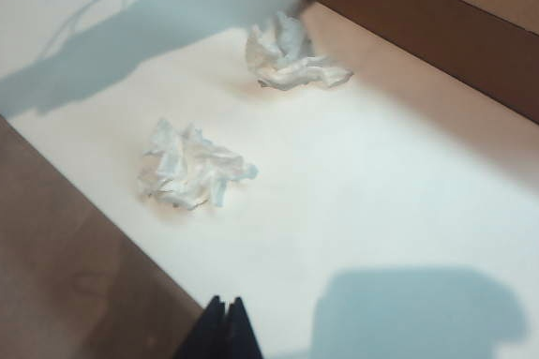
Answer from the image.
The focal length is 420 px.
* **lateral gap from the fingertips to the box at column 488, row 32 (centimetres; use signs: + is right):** 10.2
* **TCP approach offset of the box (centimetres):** 12.4
